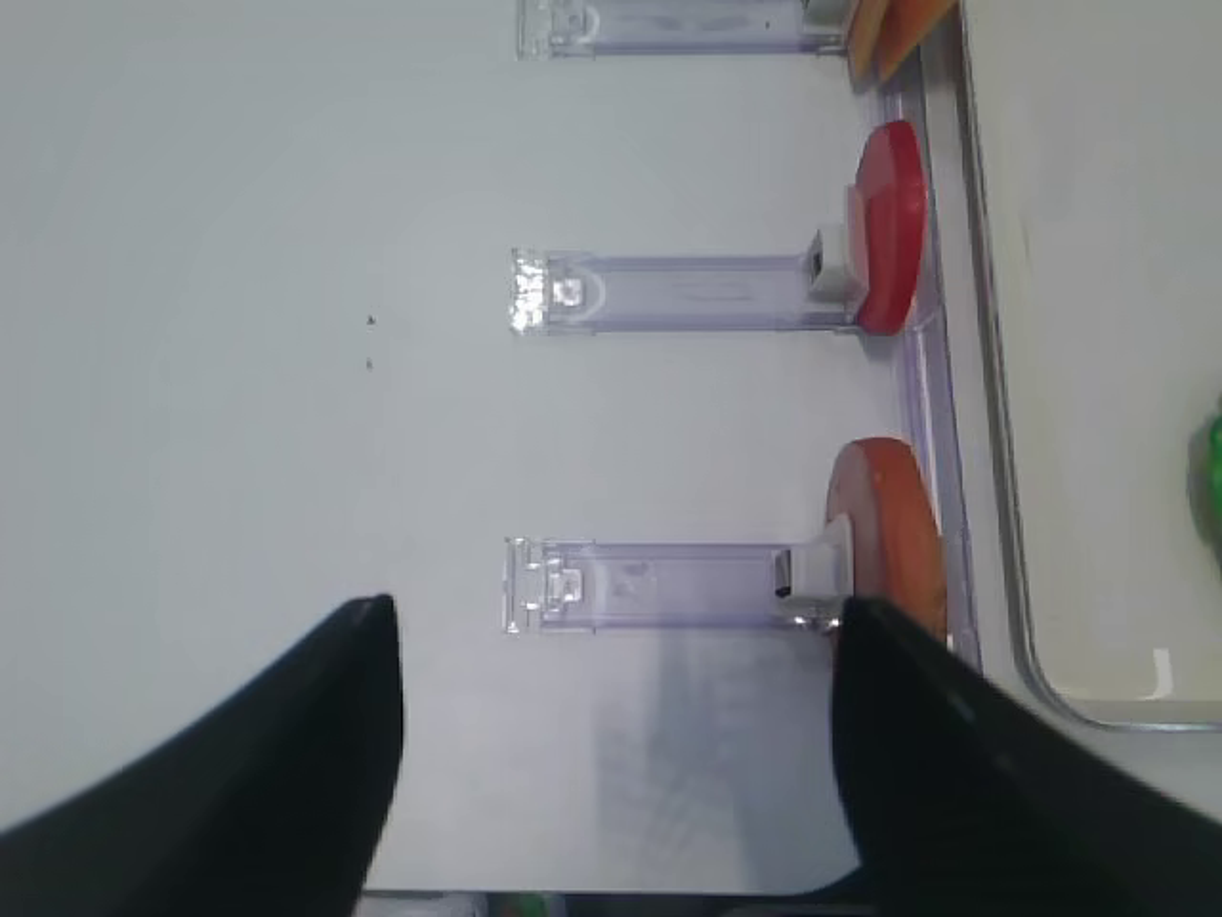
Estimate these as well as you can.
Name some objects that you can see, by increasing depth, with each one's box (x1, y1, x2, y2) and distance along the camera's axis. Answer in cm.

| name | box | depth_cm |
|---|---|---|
| orange disc | [827, 437, 947, 642] | 29.7 |
| red disc | [855, 120, 928, 334] | 34.0 |
| clear plastic rail | [504, 518, 853, 634] | 37.5 |
| clear plastic rail | [510, 250, 853, 334] | 40.9 |
| white plastic tray | [970, 0, 1222, 728] | 42.4 |

